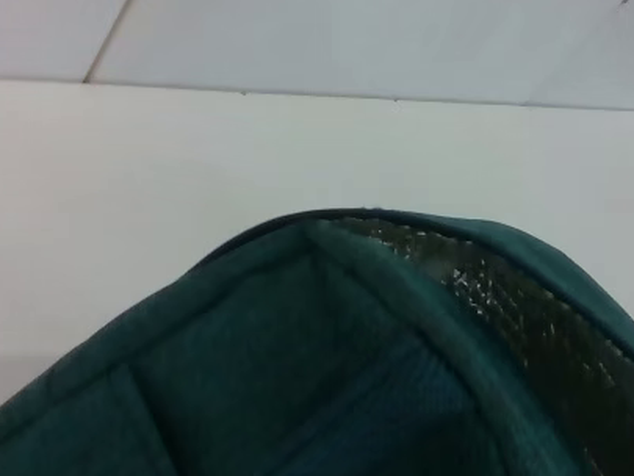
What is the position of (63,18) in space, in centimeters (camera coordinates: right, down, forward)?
(-10.7, -9.3, 41.5)

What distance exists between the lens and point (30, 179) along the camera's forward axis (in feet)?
1.34

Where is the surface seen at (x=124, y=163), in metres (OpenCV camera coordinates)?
(-0.088, -0.034, 0.445)

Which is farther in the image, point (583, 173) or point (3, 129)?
point (583, 173)

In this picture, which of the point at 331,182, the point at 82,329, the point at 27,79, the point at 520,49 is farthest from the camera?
the point at 520,49

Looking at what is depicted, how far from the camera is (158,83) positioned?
0.49m

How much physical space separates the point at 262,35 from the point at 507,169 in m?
0.24

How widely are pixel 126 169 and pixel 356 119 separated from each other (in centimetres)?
18.2

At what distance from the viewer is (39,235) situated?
0.39 metres

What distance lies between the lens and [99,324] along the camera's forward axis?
38.2cm

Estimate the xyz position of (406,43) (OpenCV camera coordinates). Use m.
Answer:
(0.052, -0.114, 0.565)

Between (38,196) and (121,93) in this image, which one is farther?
(121,93)

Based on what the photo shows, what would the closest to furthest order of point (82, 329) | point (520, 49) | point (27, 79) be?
point (82, 329) < point (27, 79) < point (520, 49)

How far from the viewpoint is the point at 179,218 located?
17.49 inches

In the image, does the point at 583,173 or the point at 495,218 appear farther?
the point at 583,173

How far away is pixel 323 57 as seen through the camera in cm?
53.6

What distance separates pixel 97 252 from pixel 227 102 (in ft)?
0.48

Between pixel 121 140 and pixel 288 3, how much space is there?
4.25 inches

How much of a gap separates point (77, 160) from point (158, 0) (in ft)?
0.26

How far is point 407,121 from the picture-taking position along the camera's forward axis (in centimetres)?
61.8

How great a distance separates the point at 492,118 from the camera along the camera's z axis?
0.69 meters

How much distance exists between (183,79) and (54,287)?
155mm

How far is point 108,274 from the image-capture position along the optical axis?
400 mm
